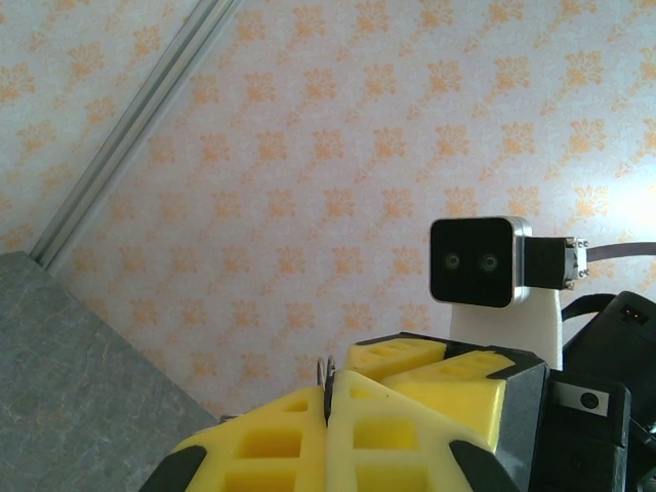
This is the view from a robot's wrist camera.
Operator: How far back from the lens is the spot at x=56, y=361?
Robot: 21.6 in, roughly.
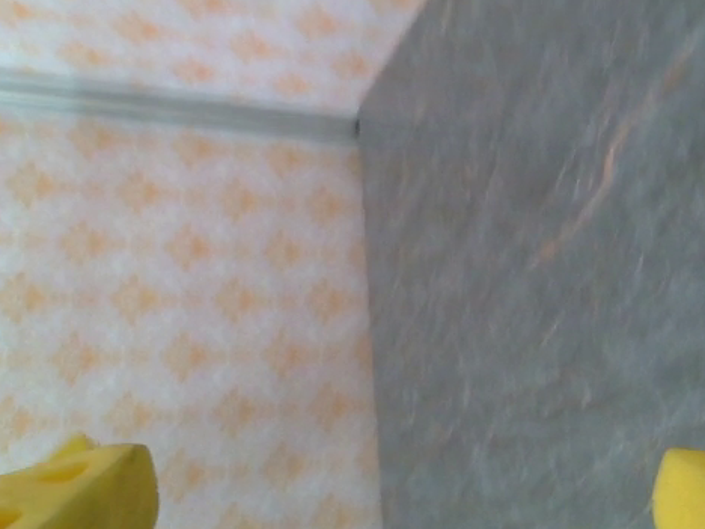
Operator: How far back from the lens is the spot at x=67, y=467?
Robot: 3.4 in, roughly.
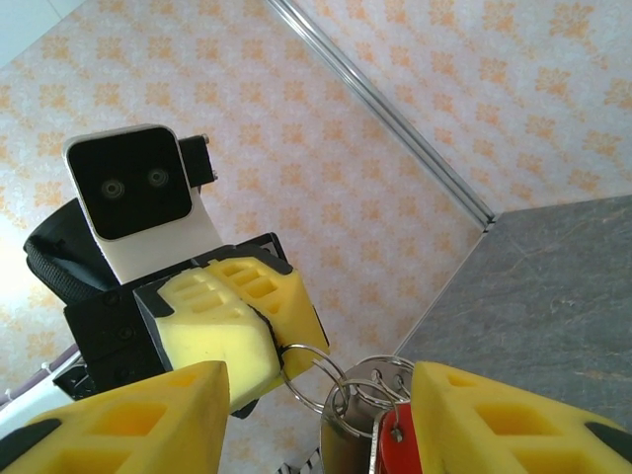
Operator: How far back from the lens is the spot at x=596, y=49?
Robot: 19.1 in, roughly.
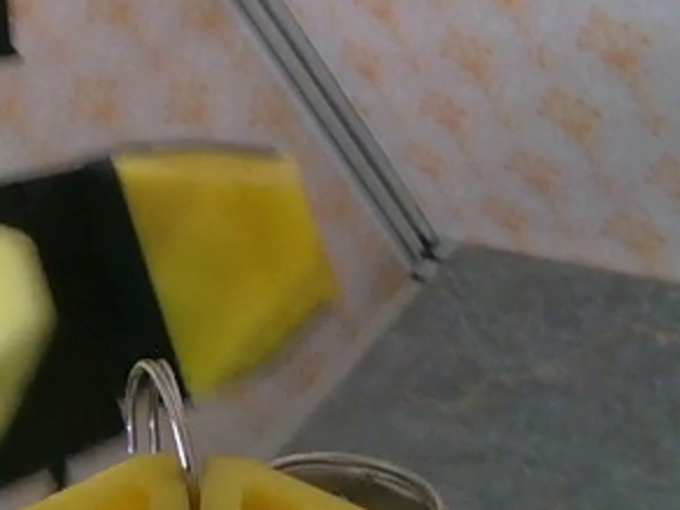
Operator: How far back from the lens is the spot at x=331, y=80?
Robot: 36.1 in, roughly.
